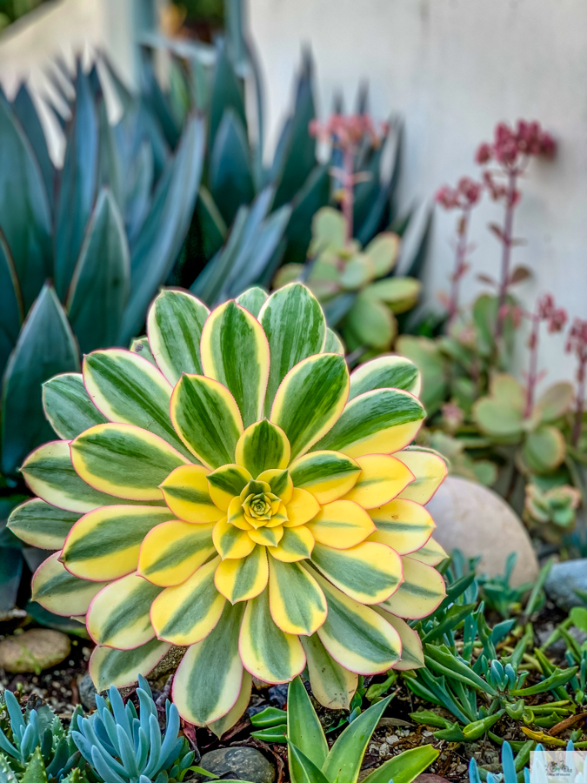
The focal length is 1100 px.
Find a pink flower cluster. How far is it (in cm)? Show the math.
Pixel: (516, 144)
Endpoints: (476, 154), (551, 137)
Apparent span = sqrt((551 - 476)**2 + (154 - 137)**2) = 77 px
Physical span ~ 7.1 cm
Depth = focal length * physical span / apparent span = 1100 * 7.1 / 77 = 101.4 cm
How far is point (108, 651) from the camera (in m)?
0.594
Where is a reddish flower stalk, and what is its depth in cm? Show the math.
Pixel: (507, 191)
Endpoints: (495, 337), (519, 120)
Apparent span = sqrt((519 - 495)**2 + (337 - 120)**2) = 218 px
Physical span ~ 20.3 cm
Depth = focal length * physical span / apparent span = 1100 * 20.3 / 218 = 102.4 cm
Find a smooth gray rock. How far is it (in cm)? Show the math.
Pixel: (482, 528)
Endpoints: (437, 489), (536, 577)
Apparent span = sqrt((536 - 437)**2 + (577 - 489)**2) = 132 px
Physical span ~ 9.7 cm
Depth = focal length * physical span / apparent span = 1100 * 9.7 / 132 = 80.8 cm
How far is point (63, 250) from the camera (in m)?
0.921
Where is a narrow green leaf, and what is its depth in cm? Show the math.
Pixel: (100, 278)
Endpoints: (93, 350), (110, 193)
Apparent span = sqrt((110 - 93)**2 + (350 - 193)**2) = 158 px
Physical span ~ 11.8 cm
Depth = focal length * physical span / apparent span = 1100 * 11.8 / 158 = 82.2 cm
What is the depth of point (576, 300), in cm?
100.6
